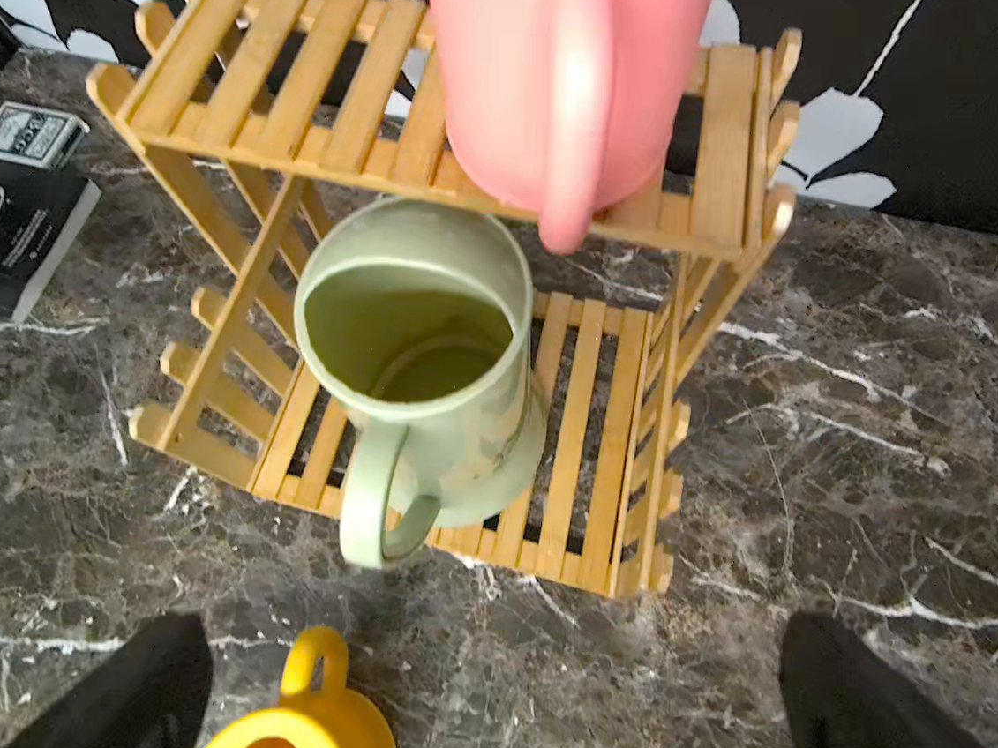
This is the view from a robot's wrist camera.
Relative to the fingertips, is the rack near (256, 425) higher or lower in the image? higher
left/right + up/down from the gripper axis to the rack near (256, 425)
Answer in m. left: 0.179 m / down: 0.195 m
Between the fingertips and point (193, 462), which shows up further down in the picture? the fingertips
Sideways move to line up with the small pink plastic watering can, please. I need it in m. right: 0.020 m
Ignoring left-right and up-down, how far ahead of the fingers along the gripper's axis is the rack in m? approx. 0.301 m
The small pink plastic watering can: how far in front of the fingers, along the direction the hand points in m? approx. 0.093 m
